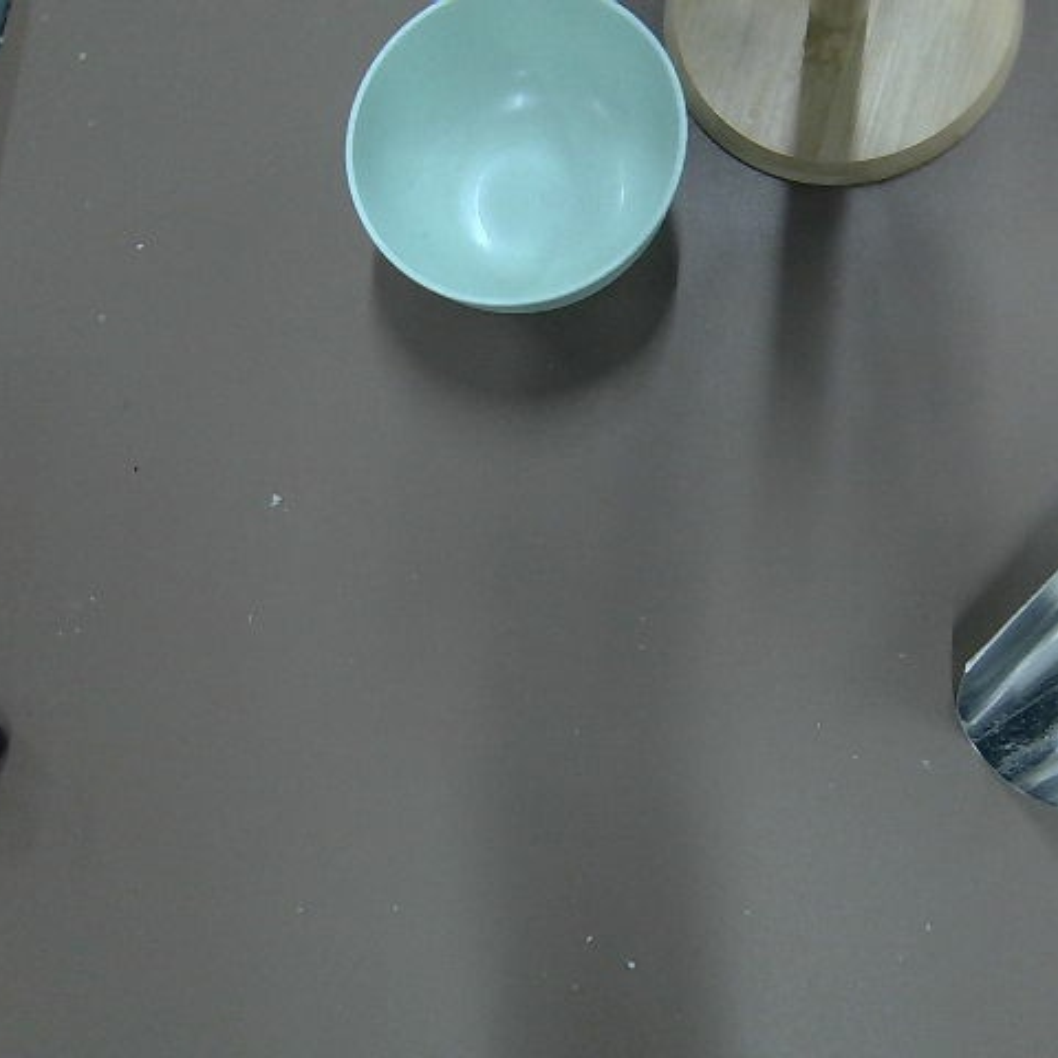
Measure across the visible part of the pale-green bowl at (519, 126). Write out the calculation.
True span: about 13.2 cm
Edge pixels: (347, 155), (684, 155)
Span in the image = 684 - 347 = 337 px
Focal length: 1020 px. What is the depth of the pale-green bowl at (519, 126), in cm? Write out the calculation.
Distance = focal length * true span / span in the image = 1020 * 13.2 / 337 = 40.0 cm
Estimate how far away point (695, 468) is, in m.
0.43
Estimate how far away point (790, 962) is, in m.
0.40
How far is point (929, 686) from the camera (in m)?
0.41
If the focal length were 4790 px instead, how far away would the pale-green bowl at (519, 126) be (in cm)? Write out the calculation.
Distance = focal length * true span / span in the image = 4790 * 13.2 / 337 = 187.6 cm
